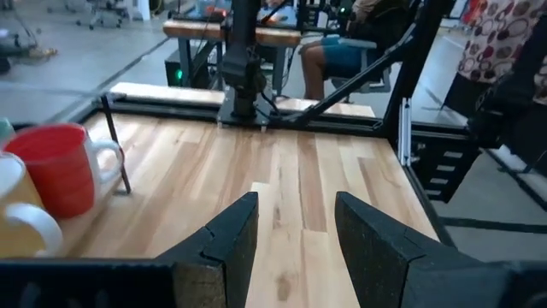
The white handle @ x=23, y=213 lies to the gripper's left.
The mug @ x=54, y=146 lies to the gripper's left.
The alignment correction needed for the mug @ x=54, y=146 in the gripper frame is 0.305 metres to the left and 0.057 metres down.
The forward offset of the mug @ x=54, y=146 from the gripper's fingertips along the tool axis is 0.249 metres.
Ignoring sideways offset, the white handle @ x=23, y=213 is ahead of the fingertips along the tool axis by 0.114 metres.
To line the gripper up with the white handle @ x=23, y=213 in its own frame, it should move 0.234 metres to the left and 0.075 metres down.
